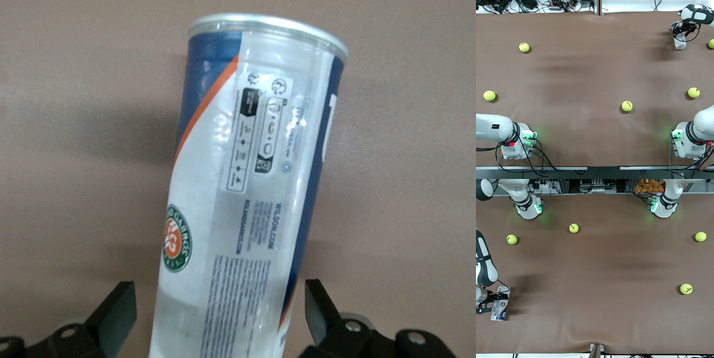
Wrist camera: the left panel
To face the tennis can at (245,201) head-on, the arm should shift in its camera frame up.
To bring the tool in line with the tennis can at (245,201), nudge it right.
